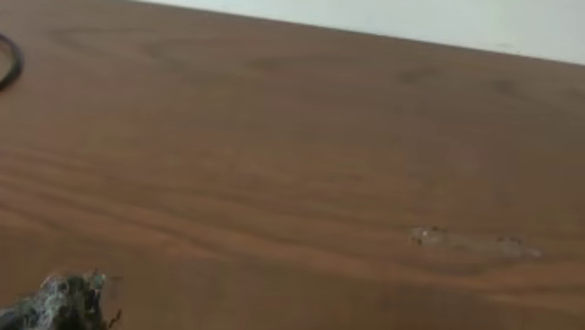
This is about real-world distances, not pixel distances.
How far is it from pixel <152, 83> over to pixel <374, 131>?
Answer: 0.19 m
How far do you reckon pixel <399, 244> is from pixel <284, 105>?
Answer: 0.17 m
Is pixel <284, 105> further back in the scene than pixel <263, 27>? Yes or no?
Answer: No
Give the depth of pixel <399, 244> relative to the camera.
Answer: 0.34 m
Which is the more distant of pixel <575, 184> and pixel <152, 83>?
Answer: Pixel <152, 83>
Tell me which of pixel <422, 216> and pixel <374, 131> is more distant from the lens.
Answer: Pixel <374, 131>
